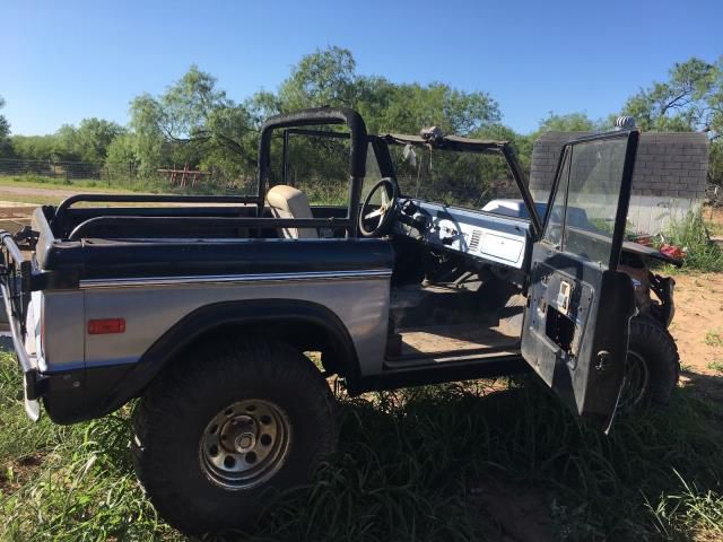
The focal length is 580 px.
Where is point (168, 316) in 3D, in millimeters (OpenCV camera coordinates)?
(-809, 192, 2420)

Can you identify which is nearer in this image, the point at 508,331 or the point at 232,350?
the point at 232,350

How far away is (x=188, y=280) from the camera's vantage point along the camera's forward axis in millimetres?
2436

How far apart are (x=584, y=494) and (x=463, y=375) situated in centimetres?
89

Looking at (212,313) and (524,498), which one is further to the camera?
(524,498)

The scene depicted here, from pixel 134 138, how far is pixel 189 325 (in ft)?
105

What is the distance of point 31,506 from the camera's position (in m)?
2.66

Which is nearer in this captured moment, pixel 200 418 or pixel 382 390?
pixel 200 418

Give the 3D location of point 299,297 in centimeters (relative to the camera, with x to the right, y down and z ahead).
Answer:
(-29, 12, 270)

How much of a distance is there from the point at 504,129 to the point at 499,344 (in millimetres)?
7513

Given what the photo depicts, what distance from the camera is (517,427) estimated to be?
3.52 meters

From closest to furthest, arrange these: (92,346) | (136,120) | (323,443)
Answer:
1. (92,346)
2. (323,443)
3. (136,120)

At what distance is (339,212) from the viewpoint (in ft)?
15.9

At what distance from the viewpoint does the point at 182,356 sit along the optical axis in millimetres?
2578

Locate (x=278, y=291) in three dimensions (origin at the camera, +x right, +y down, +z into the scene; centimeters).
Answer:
(-38, 10, 265)

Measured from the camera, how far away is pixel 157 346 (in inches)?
94.7

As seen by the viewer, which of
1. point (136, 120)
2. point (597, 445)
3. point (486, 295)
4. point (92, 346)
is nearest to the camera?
point (92, 346)

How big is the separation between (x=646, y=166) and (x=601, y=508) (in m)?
10.3

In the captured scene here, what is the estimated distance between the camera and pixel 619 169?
2625 mm

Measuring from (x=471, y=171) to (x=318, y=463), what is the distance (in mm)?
2257

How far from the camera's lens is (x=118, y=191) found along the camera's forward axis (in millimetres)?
30672

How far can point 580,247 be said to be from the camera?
2.96 meters

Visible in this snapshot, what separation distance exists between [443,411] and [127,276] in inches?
81.9
